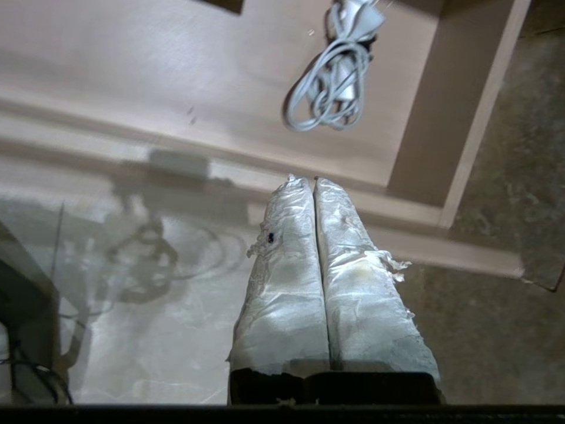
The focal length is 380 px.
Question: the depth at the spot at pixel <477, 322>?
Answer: ~48.0 cm

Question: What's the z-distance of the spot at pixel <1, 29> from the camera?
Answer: ~34.4 cm

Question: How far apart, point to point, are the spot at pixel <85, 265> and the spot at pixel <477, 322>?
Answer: ~62.0 cm

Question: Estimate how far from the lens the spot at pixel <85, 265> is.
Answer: ~65.6 cm

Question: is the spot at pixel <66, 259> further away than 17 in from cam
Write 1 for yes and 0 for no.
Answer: 1

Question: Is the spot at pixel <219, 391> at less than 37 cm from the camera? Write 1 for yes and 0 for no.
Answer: 0

